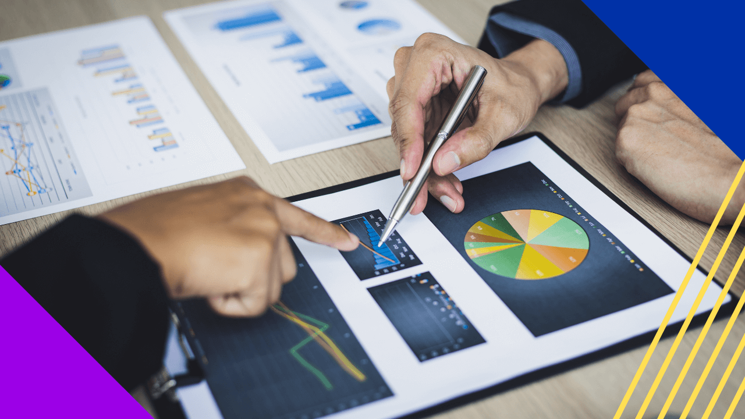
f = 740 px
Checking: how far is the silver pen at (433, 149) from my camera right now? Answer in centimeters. Its depth is about 44.5 cm.
